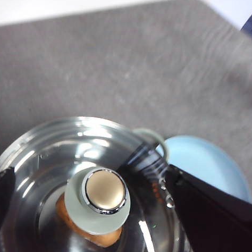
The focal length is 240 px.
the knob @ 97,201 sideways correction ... Right 0.7 cm
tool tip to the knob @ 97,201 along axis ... 7.7 cm
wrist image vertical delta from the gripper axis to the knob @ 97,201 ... Down 7.9 cm
